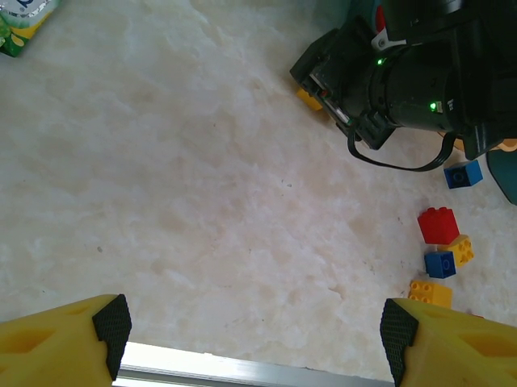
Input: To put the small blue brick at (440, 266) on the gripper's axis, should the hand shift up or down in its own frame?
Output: down
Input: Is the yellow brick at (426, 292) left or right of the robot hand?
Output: right
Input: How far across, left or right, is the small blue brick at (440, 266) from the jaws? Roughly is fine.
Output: right by 10 inches
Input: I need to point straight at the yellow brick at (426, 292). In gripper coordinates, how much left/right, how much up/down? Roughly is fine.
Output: right by 8 inches and down by 8 inches
